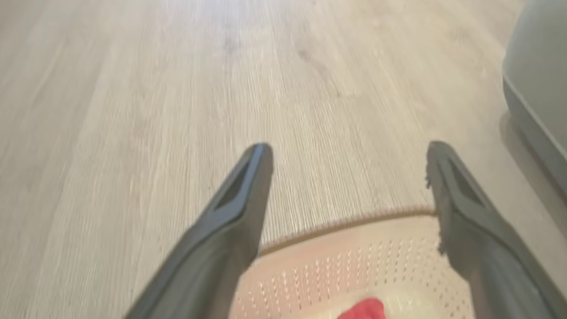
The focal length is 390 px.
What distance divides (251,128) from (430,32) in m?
0.523

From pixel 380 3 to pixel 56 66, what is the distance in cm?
77.4

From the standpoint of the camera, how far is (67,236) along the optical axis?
0.627 m

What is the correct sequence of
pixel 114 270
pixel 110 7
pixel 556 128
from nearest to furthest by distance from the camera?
1. pixel 556 128
2. pixel 114 270
3. pixel 110 7

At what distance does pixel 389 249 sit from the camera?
0.458 meters

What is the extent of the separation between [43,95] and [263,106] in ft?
1.378

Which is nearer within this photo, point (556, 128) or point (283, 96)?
point (556, 128)

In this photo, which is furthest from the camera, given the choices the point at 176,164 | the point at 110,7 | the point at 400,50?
the point at 110,7

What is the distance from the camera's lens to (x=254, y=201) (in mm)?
99

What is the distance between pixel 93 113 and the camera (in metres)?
0.789

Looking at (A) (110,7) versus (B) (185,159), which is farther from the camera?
(A) (110,7)

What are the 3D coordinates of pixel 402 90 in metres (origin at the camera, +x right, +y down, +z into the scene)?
(0.241, -0.142, 0.780)

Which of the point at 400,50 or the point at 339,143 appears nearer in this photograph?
the point at 339,143

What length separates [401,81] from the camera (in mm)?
798

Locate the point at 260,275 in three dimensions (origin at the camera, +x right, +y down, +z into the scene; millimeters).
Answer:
(-22, 115, 424)

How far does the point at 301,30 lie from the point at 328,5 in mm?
152

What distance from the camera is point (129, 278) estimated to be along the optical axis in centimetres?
57.9

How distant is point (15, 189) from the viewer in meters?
0.688

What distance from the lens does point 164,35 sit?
0.951m

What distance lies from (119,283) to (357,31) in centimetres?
70.4

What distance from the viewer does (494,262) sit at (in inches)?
2.68

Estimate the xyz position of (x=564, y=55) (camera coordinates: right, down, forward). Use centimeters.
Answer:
(37.2, -13.5, 45.3)

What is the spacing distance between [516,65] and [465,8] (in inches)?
20.51
